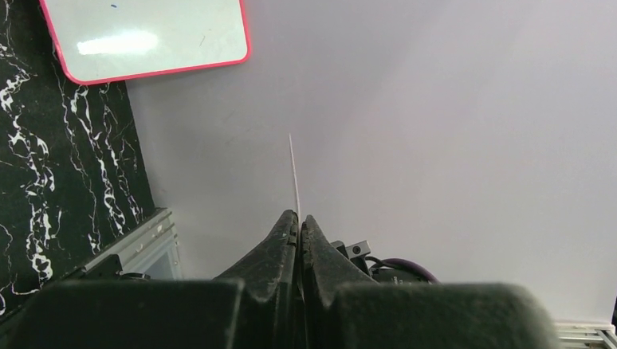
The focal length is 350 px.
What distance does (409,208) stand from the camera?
0.69 meters

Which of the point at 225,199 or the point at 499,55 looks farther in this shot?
the point at 225,199

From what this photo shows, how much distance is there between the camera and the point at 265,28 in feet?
2.06

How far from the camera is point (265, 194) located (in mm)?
733

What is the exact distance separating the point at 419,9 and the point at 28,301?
28.81 inches

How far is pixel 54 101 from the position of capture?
1.673 feet

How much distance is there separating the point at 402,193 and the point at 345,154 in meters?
0.14

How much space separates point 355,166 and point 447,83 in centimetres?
22.2

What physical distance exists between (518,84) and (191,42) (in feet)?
1.83

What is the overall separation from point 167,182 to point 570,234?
2.716 feet

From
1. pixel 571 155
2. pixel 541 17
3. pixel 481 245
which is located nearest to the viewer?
pixel 541 17

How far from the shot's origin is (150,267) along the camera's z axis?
71.5 cm

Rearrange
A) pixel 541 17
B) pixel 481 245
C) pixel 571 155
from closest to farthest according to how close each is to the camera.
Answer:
pixel 541 17 < pixel 571 155 < pixel 481 245

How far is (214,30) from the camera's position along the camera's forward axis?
59.6cm

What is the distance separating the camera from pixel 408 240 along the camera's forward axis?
0.71m

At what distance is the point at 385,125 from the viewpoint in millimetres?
644

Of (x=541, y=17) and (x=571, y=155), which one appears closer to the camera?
(x=541, y=17)

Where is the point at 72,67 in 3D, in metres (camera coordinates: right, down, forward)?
(-0.352, -0.160, 0.501)

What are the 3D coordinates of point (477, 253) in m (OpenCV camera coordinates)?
(0.341, 0.161, 0.699)

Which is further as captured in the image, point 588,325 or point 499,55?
point 588,325

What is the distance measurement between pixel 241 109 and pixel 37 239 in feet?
1.28

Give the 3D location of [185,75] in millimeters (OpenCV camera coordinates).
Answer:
(-244, -197, 677)

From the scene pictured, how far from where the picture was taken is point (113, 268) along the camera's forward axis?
0.61 meters
